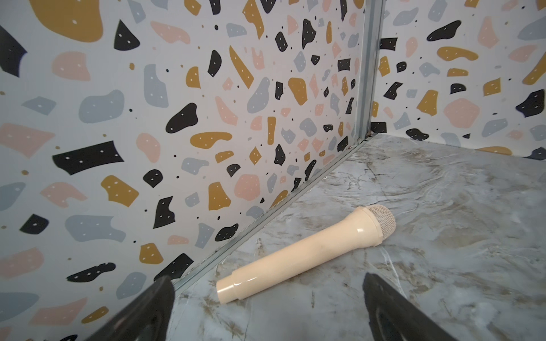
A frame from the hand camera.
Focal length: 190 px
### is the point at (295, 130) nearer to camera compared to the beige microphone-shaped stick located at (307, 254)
No

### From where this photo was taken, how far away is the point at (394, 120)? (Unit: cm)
51

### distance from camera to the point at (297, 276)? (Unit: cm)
24

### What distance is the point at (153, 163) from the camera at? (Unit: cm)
25

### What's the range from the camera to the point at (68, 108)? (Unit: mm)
186

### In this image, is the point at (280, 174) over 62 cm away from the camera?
No

